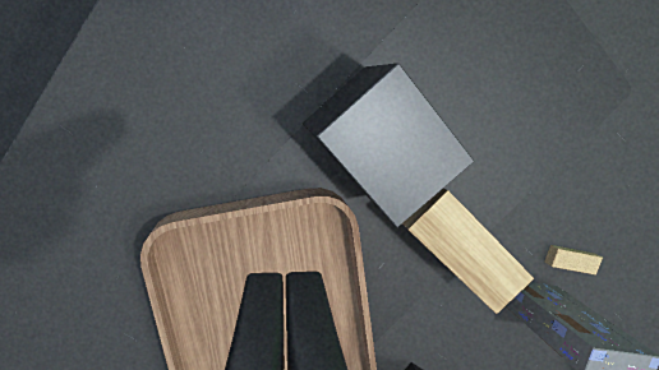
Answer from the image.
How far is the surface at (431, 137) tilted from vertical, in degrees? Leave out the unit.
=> 90
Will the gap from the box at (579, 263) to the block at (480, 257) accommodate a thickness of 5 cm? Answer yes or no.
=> yes
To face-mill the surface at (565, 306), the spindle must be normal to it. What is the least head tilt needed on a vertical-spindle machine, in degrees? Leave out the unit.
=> 90
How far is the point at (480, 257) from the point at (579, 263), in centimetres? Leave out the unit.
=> 18
